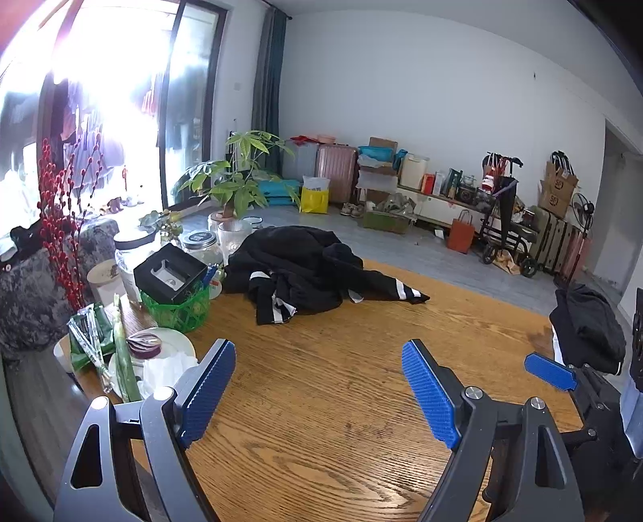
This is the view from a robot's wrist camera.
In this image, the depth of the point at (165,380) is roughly 0.27 metres.
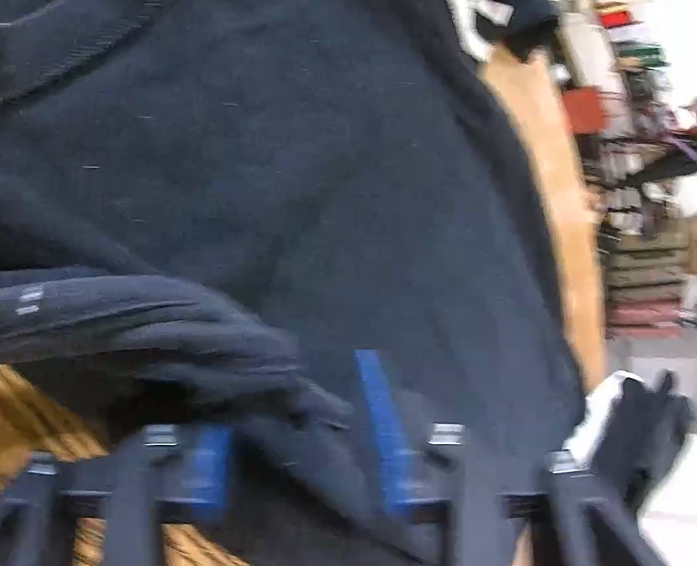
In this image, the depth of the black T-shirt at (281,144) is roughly 0.13 metres.
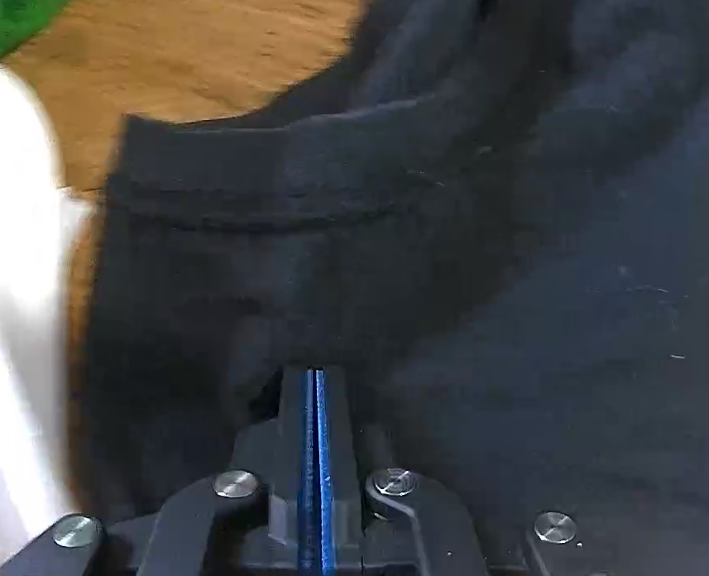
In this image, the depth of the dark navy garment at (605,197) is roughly 0.13 metres.
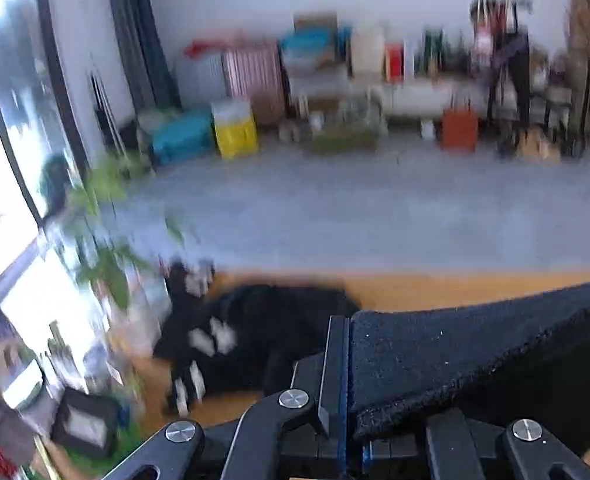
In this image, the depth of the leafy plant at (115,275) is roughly 0.51 metres.
